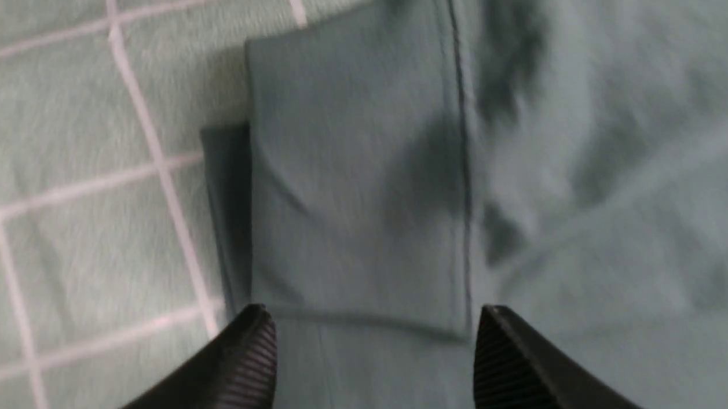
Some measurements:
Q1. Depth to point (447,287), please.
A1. 5.8 in

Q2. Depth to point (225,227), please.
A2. 5.7 in

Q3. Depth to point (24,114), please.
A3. 5.5 in

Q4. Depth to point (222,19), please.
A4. 5.7 in

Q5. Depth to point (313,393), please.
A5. 5.7 in

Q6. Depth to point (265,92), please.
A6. 5.6 in

